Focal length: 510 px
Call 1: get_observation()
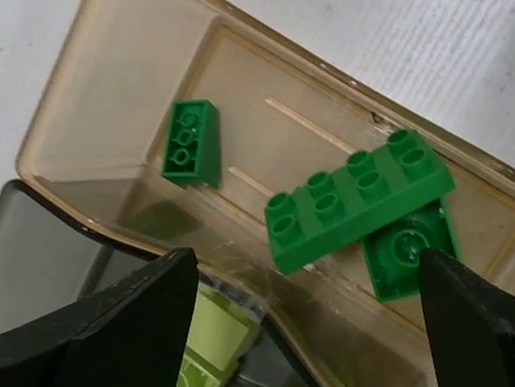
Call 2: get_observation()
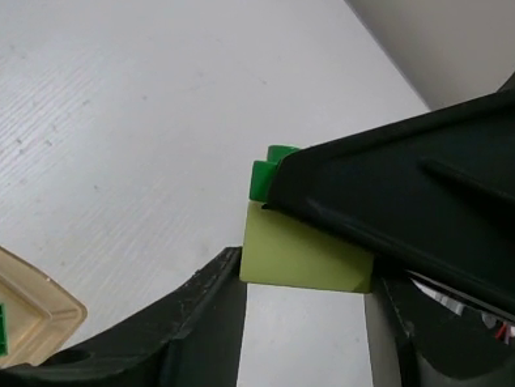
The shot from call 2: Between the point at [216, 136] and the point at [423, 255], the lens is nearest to the point at [423, 255].
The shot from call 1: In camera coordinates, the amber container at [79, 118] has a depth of 7.1in.
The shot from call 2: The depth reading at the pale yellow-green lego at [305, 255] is 4.8in.
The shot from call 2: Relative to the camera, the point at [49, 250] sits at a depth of 14.5in.
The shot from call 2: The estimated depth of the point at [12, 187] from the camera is 14.4in.
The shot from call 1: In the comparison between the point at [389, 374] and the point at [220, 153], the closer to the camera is the point at [389, 374].
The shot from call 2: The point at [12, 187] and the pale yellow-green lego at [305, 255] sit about 11.8in from each other.
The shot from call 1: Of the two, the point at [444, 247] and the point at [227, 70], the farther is the point at [227, 70].
